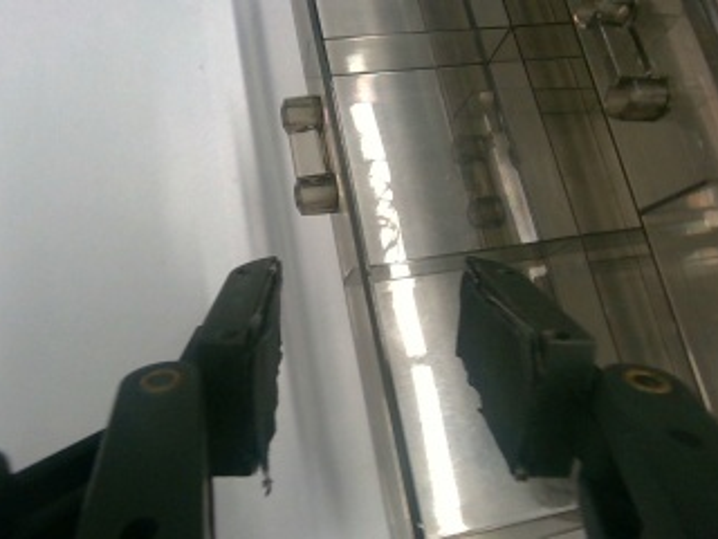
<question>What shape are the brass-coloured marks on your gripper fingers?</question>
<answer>Round, like rings</answer>
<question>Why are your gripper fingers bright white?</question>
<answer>They aren't white; they're dark, almost black.</answer>
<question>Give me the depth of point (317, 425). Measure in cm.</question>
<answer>Around 16.2 centimetres.</answer>
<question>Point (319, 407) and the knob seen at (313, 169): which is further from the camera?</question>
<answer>The more distant is point (319, 407).</answer>
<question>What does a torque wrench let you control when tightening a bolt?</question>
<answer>It lets you control how much twisting force is applied to the bolt.</answer>
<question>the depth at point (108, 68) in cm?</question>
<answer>The depth is 18.0 centimetres.</answer>
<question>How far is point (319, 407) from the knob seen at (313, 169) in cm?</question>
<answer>approx 8.2 centimetres</answer>
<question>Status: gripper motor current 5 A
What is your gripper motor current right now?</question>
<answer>5 A</answer>
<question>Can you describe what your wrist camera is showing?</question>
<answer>My two dark gripper fingers are open over the edge of a clear, smoky-tinted plastic case with compartments, resting on a pale surface.</answer>
